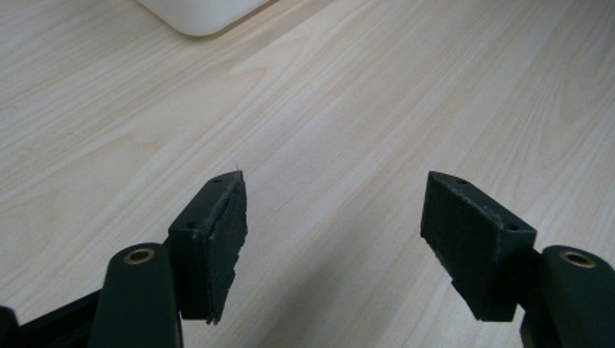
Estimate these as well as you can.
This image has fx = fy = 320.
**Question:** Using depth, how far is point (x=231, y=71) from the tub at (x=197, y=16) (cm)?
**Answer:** Somewhere around 4 cm.

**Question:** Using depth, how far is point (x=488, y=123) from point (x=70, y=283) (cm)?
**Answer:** Somewhere around 24 cm.

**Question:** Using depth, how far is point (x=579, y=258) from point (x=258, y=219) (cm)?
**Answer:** Somewhere around 12 cm.

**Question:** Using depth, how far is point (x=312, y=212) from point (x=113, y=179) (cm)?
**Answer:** Somewhere around 10 cm.

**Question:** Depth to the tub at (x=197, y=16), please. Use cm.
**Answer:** It's roughly 20 cm from the lens.

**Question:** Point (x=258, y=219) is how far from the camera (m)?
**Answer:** It's about 0.16 m away.

